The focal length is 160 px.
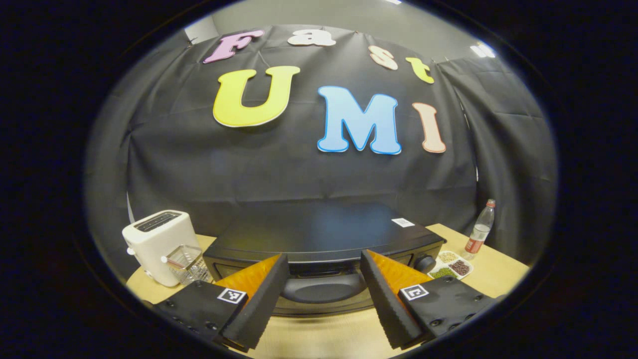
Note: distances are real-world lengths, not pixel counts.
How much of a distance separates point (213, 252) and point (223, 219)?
407mm

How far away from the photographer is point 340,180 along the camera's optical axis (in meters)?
0.551

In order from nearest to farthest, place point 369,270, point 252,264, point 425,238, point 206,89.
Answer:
1. point 369,270
2. point 252,264
3. point 425,238
4. point 206,89

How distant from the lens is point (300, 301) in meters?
0.115

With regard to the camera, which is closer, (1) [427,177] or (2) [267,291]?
(2) [267,291]

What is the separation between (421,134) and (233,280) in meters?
0.822

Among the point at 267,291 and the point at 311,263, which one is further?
the point at 311,263

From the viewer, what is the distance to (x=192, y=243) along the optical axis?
12.11 inches

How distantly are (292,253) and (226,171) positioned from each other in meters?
0.431

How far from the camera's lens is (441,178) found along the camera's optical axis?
2.050 ft

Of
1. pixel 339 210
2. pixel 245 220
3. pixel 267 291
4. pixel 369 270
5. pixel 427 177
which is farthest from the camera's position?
pixel 427 177

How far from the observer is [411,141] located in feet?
1.944

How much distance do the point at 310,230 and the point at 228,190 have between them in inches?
15.02

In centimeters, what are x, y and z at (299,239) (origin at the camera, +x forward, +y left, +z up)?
(21.2, 2.8, -9.1)

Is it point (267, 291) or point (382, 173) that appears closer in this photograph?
point (267, 291)

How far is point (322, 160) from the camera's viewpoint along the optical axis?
533 mm

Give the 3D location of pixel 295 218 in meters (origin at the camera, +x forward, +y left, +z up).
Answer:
(0.300, 0.046, -0.077)

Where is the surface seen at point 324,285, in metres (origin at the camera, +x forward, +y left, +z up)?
(0.129, -0.006, -0.118)

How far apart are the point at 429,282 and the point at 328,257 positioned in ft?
0.407

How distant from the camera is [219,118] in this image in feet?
1.442

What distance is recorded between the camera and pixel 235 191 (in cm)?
48.4

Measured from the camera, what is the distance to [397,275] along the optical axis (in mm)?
87

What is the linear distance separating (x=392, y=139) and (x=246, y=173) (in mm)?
567
